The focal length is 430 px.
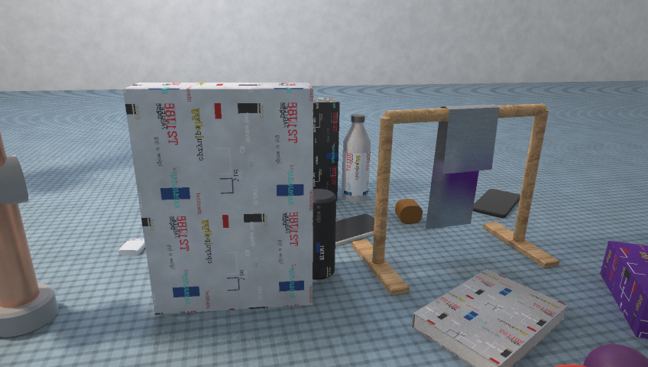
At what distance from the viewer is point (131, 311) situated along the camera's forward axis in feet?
1.938

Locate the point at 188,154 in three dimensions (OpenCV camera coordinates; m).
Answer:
(-0.162, -0.034, 0.516)

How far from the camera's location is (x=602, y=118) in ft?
6.479

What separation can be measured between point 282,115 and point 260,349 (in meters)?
0.284

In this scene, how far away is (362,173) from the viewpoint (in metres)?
0.955

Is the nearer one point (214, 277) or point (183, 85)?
point (183, 85)

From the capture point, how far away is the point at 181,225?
0.545 meters

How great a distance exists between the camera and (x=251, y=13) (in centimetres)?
270.0

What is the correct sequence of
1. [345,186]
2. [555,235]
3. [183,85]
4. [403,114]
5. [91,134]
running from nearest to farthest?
[183,85] → [403,114] → [555,235] → [345,186] → [91,134]

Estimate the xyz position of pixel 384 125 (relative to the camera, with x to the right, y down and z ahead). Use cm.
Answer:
(8.7, -8.3, 61.9)

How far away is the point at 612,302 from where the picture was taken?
625 millimetres

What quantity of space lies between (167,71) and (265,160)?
2.444m

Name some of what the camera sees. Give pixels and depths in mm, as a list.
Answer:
- charger [408, 211]: 859 mm
- can [323, 233]: 642 mm
- bottle [356, 161]: 943 mm
- phone [496, 202]: 960 mm

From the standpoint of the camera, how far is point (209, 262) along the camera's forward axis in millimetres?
568

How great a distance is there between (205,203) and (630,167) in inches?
49.88

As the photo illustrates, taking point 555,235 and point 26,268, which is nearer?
point 26,268

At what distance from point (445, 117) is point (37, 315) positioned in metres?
0.612

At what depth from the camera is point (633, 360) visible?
423 millimetres
